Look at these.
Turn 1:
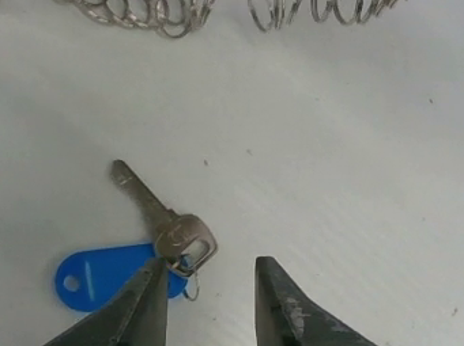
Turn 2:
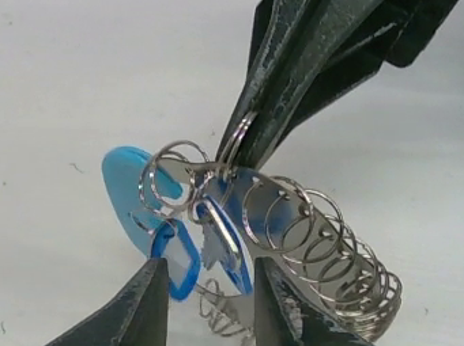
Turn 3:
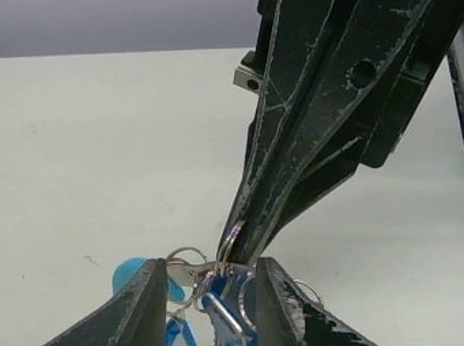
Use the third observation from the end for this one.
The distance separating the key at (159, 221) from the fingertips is 6 cm.
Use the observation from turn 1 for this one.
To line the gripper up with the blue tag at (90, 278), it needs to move 4 cm left.
